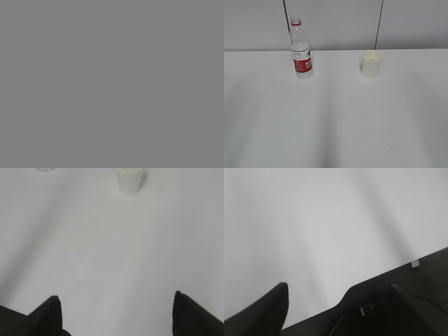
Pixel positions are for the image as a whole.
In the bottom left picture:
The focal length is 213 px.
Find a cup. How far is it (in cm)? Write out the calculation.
Pixel: (130, 178)
Opposite edges: (117, 181), (140, 181)
Size in the image = 140 - 117 = 23 px
True size ≈ 5.9 cm
Distance from the camera = focal length × true size / size in the image = 213 × 5.9 / 23 = 54.6 cm
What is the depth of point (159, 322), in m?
0.436
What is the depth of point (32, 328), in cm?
8.1
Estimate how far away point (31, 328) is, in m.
0.081
